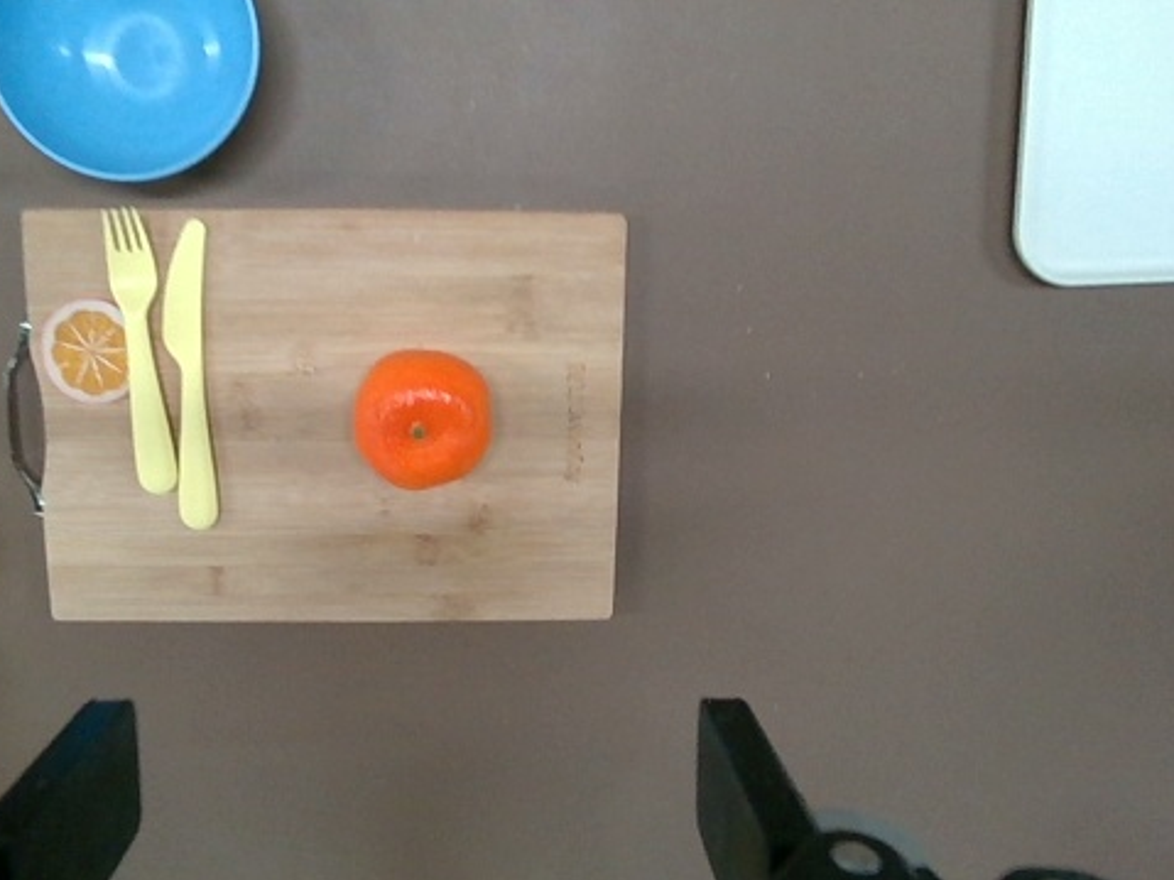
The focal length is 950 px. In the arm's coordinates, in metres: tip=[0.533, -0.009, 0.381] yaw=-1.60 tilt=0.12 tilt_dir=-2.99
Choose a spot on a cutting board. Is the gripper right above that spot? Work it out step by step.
Cutting board: at (312, 290)
Going straight down, the gripper lands at: (448, 337)
Offset right in the image ≈ -0.074 m
Offset up in the image ≈ 0.028 m
Image right, in the arm's axes = (cos(yaw), sin(yaw)) = (cos(-1.60), sin(-1.60)) = (-0.029, -1.000)
Image up, in the arm's axes = (-sin(yaw), cos(yaw)) = (1.000, -0.029)
Move = offset right * image right + offset up * image up = -0.074 * (-0.029, -1.000) + 0.028 * (1.000, -0.029) = (0.030, 0.073) m
Target = tip + move = (0.533, -0.009) + (0.030, 0.073) = (0.563, 0.064) m
Length of the move = sqrt(0.030^2 + 0.073^2) = 0.079 m
Lined up (within 0.02 m)? 0.079 >= 0.02, so no
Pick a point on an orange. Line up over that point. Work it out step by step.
Orange: at (420, 405)
Going straight down, the gripper lands at: (448, 337)
Offset right in the image ≈ -0.014 m
Offset up in the image ≈ -0.024 m
Image right, in the arm's axes = (cos(yaw), sin(yaw)) = (cos(-1.60), sin(-1.60)) = (-0.029, -1.000)
Image up, in the arm's axes = (-sin(yaw), cos(yaw)) = (1.000, -0.029)
Move = offset right * image right + offset up * image up = -0.014 * (-0.029, -1.000) + (-0.024) * (1.000, -0.029) = (-0.024, 0.015) m
Target = tip + move = (0.533, -0.009) + (-0.024, 0.015) = (0.509, 0.006) m
Length of the move = sqrt((-0.024)^2 + 0.015^2) = 0.028 m
Already lined up (within 0.02 m)? 0.028 >= 0.02, so no
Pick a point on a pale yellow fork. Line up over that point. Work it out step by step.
Pale yellow fork: at (133, 265)
Going straight down, the gripper lands at: (448, 337)
Offset right in the image ≈ -0.170 m
Offset up in the image ≈ 0.044 m
Image right, in the arm's axes = (cos(yaw), sin(yaw)) = (cos(-1.60), sin(-1.60)) = (-0.029, -1.000)
Image up, in the arm's axes = (-sin(yaw), cos(yaw)) = (1.000, -0.029)
Move = offset right * image right + offset up * image up = -0.170 * (-0.029, -1.000) + 0.044 * (1.000, -0.029) = (0.049, 0.169) m
Target = tip + move = (0.533, -0.009) + (0.049, 0.169) = (0.582, 0.160) m
Length of the move = sqrt(0.049^2 + 0.169^2) = 0.176 m
Already lined up (within 0.02 m)? 0.176 >= 0.02, so no
